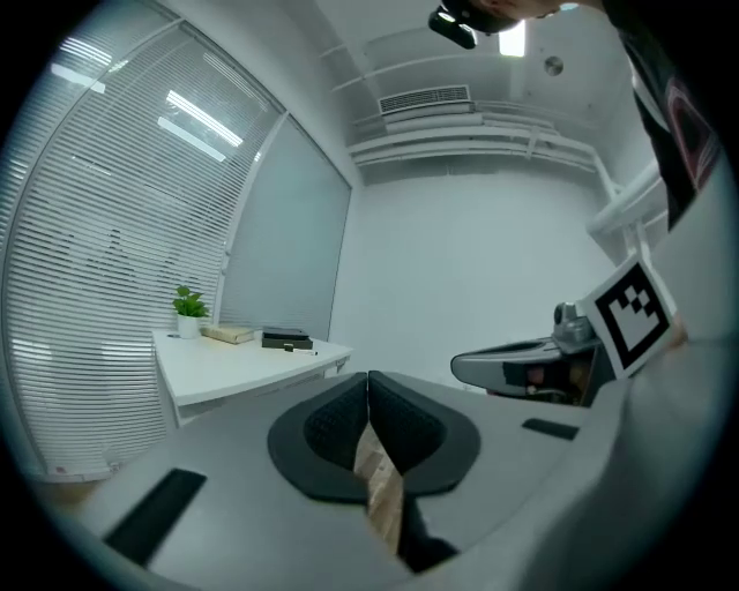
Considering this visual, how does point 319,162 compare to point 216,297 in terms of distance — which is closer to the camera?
point 216,297

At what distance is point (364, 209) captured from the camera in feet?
6.506

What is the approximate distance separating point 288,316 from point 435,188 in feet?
6.557

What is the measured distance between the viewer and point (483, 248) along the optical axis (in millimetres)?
1495

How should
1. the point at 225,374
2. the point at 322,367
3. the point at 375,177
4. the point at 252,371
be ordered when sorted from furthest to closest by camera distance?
1. the point at 375,177
2. the point at 322,367
3. the point at 252,371
4. the point at 225,374

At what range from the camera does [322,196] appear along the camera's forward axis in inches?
56.15

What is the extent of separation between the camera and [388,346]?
1640 mm

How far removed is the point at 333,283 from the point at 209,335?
1.202m

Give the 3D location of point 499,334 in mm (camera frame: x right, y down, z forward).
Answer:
(1181, 369, 1348)

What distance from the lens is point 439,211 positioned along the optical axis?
168.5 cm

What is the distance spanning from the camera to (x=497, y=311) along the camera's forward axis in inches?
54.55

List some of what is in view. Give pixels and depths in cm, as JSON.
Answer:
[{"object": "desk", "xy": [230, 363], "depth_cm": 43.4}]

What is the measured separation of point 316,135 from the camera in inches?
46.77

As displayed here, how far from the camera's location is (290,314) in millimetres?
1234

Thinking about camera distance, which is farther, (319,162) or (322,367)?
(319,162)

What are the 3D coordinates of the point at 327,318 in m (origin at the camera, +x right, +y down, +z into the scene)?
(-0.412, 0.240, 1.676)

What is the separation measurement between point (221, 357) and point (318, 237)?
3.986 feet

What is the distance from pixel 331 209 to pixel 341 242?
1.177ft
